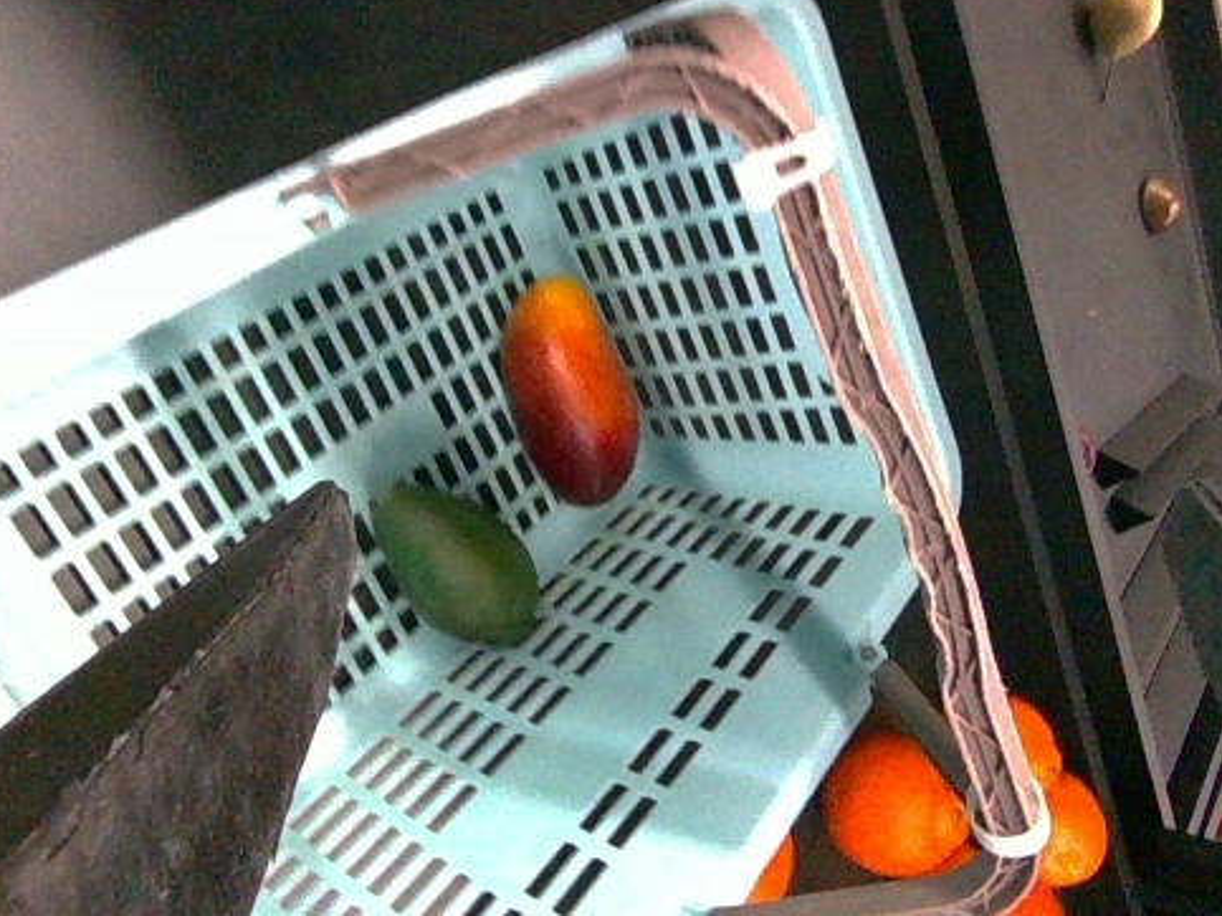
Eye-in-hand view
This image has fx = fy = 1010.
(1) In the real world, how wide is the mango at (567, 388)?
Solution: 2.4 inches
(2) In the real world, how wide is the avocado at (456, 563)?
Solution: 2.1 inches
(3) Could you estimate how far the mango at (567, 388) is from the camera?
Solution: 19.8 inches
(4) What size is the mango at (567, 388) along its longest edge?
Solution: 4.5 inches
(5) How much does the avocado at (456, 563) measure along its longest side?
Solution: 3.7 inches
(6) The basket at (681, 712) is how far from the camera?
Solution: 16.6 inches
